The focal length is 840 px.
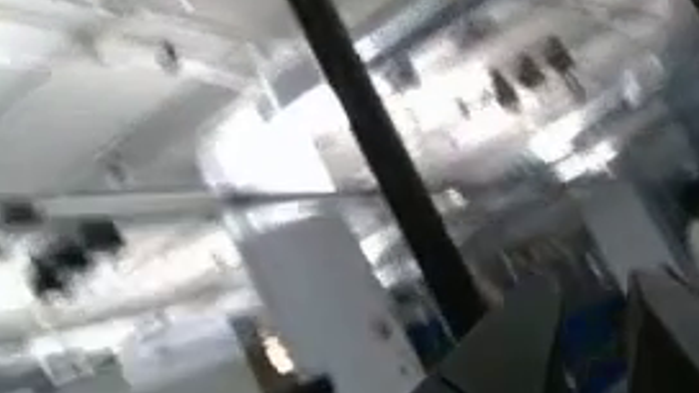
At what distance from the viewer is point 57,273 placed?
5.158 meters

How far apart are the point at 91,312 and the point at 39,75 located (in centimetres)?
176.2

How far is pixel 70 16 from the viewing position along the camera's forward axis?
3.597 m

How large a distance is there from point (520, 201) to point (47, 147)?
2.625 m

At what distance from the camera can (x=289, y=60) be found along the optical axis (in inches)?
184.40

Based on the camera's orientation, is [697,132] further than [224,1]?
Yes

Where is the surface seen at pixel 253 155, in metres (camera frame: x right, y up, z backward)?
(-0.504, 0.233, -4.833)

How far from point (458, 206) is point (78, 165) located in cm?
216.5

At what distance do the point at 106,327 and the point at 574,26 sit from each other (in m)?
3.344

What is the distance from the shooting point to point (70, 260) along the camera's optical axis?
17.070 feet

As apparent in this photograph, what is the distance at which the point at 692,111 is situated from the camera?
4826 mm

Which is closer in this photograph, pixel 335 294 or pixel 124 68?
pixel 124 68

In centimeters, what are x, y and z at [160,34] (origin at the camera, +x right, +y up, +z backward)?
(-82.2, 73.5, -397.2)

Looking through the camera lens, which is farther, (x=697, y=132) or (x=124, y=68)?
(x=697, y=132)

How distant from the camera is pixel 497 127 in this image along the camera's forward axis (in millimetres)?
5215

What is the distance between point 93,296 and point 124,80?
5.139 feet

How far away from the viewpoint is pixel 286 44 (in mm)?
4549

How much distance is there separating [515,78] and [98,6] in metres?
2.604

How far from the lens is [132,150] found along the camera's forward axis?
187.49 inches

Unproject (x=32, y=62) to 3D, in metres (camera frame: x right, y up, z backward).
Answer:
(-1.291, 0.565, -3.782)

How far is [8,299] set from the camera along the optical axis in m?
4.964
